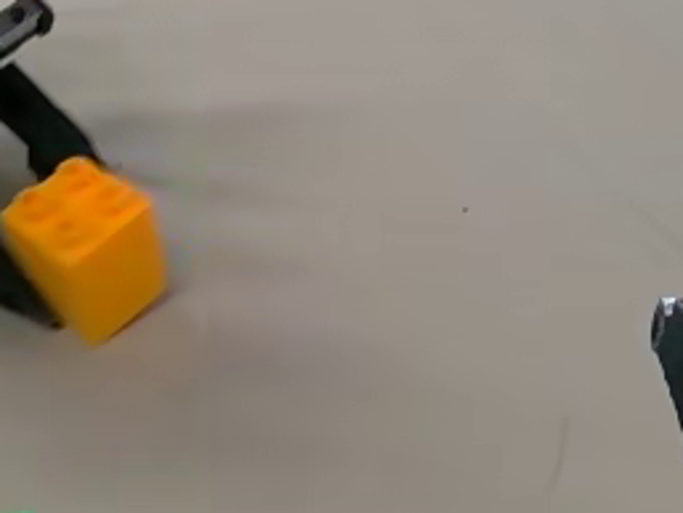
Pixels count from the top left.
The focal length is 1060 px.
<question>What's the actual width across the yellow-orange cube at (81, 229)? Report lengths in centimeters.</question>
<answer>3.9 centimetres</answer>
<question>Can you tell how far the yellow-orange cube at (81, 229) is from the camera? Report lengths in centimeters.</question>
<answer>28.9 centimetres</answer>
